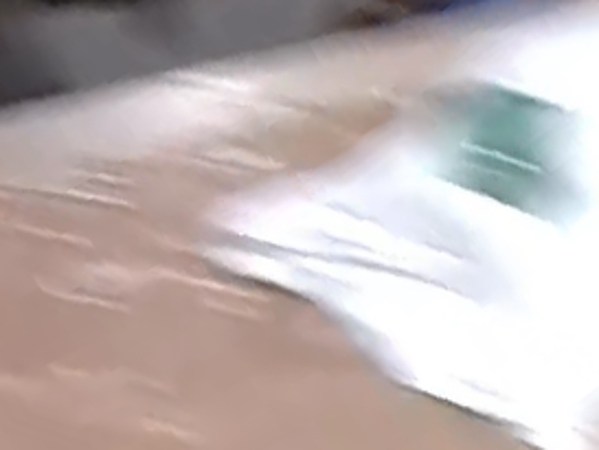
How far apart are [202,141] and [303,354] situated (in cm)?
26.1

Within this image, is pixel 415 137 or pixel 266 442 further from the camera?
pixel 415 137

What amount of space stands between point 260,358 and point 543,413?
154 mm

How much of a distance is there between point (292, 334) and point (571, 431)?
163 mm

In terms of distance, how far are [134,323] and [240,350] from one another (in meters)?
0.066

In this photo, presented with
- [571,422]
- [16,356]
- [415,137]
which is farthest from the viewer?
[415,137]

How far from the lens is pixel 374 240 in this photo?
75.9cm

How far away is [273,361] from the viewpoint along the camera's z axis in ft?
2.327

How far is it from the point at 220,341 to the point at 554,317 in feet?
0.595

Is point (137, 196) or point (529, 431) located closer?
point (529, 431)

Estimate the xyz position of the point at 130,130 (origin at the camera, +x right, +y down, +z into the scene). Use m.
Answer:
(-0.118, -0.066, 0.924)

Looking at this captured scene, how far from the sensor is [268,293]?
745 millimetres

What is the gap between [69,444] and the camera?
0.690m

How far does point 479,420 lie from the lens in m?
0.665

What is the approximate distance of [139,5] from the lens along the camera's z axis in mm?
1973

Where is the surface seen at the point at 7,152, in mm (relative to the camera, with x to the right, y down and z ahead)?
(-203, -50, 926)

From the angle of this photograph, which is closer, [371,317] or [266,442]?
[266,442]

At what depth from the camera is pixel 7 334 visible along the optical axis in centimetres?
74.1

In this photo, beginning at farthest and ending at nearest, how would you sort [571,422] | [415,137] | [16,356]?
[415,137] → [16,356] → [571,422]

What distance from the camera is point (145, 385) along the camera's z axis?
0.712 meters

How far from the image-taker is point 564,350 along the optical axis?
0.679 meters

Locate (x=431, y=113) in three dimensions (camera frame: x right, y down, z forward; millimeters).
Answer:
(83, -71, 829)

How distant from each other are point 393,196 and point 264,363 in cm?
13.3
